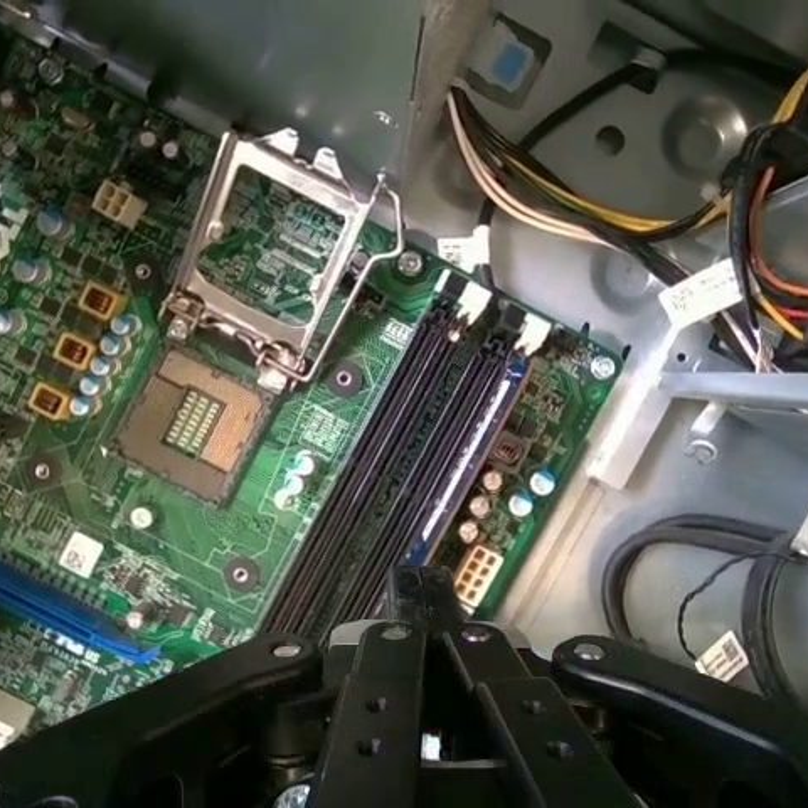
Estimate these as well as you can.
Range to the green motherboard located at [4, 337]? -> 8.6 in
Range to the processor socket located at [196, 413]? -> 8.7 in
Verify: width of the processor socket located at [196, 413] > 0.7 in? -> Yes
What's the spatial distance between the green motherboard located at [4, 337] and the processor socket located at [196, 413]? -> 2.7 in
